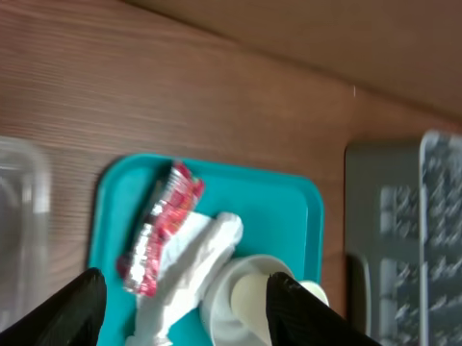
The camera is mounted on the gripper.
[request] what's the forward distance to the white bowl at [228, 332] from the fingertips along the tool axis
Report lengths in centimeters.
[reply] About 17.1 centimeters.
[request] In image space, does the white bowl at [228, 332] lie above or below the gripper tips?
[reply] In the image, the white bowl at [228, 332] is below the gripper tips.
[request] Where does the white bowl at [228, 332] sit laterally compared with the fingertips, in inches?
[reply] About 1.8 inches right.
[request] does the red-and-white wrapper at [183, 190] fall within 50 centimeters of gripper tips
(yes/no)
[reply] Yes
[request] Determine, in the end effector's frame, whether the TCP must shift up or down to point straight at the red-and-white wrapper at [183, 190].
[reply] You'd move down.
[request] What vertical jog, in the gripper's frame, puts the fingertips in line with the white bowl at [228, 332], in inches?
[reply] It's 9.8 inches down in the gripper's frame.
